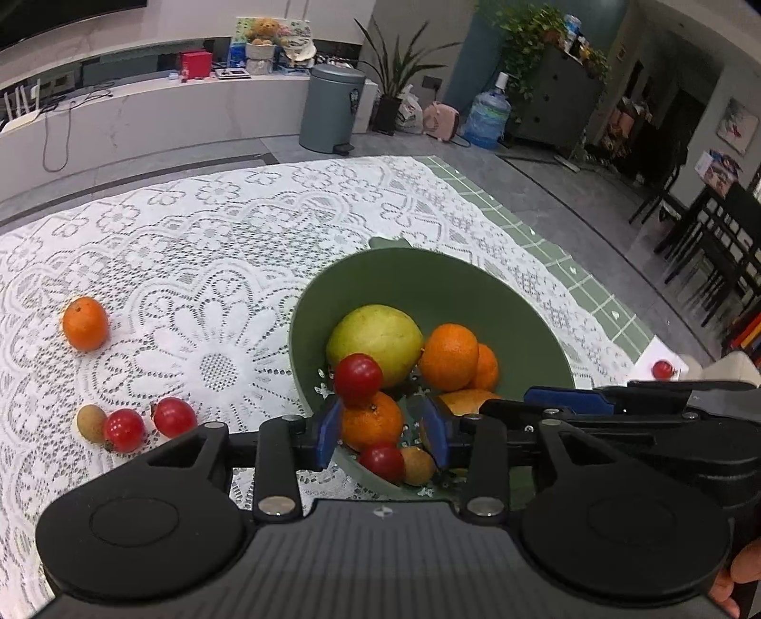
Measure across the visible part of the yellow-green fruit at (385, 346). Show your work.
Physical size ~ 6.4 cm
Opposite edges: (333, 329), (418, 358)
Size in pixels = sqrt((418 - 333)**2 + (358 - 329)**2) = 90 px
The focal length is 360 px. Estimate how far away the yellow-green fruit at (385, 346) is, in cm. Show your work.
Distance = focal length * physical size / size in pixels = 360 * 6.4 / 90 = 25.6 cm
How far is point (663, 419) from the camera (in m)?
0.097
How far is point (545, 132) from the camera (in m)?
2.511
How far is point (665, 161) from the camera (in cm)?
338.0
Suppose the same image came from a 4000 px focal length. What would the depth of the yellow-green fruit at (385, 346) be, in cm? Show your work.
Distance = focal length * physical size / size in pixels = 4000 * 6.4 / 90 = 284.4 cm
